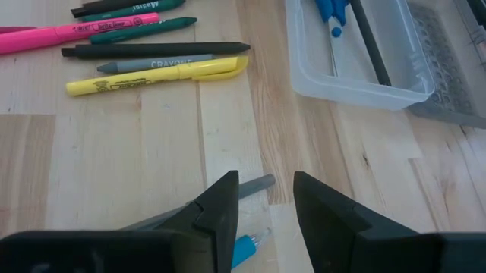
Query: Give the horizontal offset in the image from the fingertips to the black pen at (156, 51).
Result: Left 82 millimetres
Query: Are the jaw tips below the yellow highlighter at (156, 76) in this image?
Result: Yes
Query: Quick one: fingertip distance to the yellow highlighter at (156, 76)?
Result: 126 millimetres
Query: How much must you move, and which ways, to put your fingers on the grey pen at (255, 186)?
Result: Left 3 millimetres, down 40 millimetres, forward 61 millimetres
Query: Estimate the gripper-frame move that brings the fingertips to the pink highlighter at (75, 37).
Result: Left 135 millimetres, up 62 millimetres, forward 98 millimetres
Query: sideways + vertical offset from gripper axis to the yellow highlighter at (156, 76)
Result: Left 77 millimetres, up 34 millimetres
